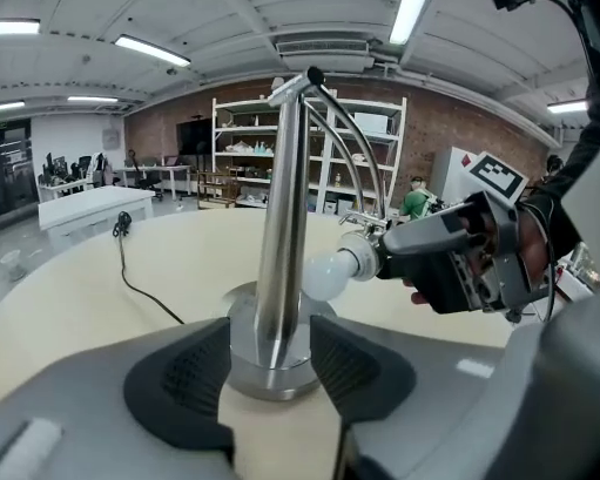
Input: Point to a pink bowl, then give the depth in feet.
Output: I can't find the pink bowl in this picture.
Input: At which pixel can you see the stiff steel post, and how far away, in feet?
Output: <282, 229>, 0.4 ft
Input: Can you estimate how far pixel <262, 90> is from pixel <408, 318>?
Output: 13.4 ft
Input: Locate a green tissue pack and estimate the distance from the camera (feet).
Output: I don't see a green tissue pack.
